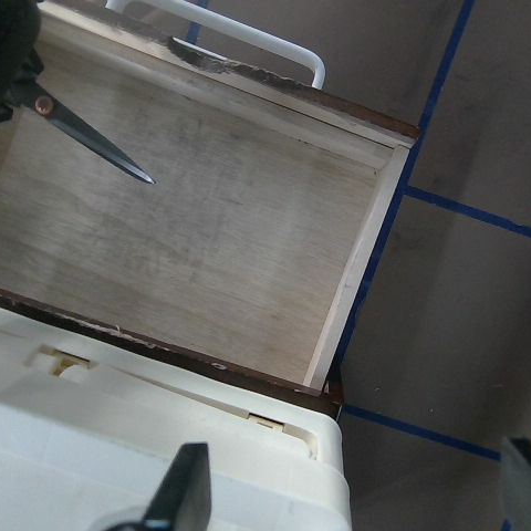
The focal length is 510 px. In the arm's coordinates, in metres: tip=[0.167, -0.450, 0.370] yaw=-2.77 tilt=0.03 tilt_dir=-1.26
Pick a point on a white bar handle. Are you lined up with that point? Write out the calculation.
White bar handle: pixel (235, 32)
Spot straight below the gripper: (333, 329)
Gap right in the image: about -0.065 m
Gap up in the image: about 0.212 m
Image right, in the arm's axes = (cos(yaw), sin(yaw)) = (cos(-2.77), sin(-2.77)) = (-0.932, -0.363)
Image up, in the arm's axes = (-sin(yaw), cos(yaw)) = (0.363, -0.932)
Move = gap right * image right + gap up * image up = -0.065 * (-0.932, -0.363) + 0.212 * (0.363, -0.932) = (0.138, -0.174) m
Target = tip + move = (0.167, -0.450) + (0.138, -0.174) = (0.305, -0.624) m
Length of the move = sqrt(0.138^2 + (-0.174)^2) = 0.222 m
Lined up (within 0.02 m)? 0.222 >= 0.02, so no
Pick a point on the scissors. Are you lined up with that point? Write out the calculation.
Scissors: pixel (25, 93)
Spot straight below the gripper: (333, 329)
Gap right in the image: about -0.177 m
Gap up in the image: about 0.152 m
Image right, in the arm's axes = (cos(yaw), sin(yaw)) = (cos(-2.77), sin(-2.77)) = (-0.932, -0.363)
Image up, in the arm's axes = (-sin(yaw), cos(yaw)) = (0.363, -0.932)
Move = gap right * image right + gap up * image up = -0.177 * (-0.932, -0.363) + 0.152 * (0.363, -0.932) = (0.220, -0.077) m
Target = tip + move = (0.167, -0.450) + (0.220, -0.077) = (0.387, -0.527) m
Length of the move = sqrt(0.220^2 + (-0.077)^2) = 0.233 m
Lined up (within 0.02 m)? 0.233 >= 0.02, so no
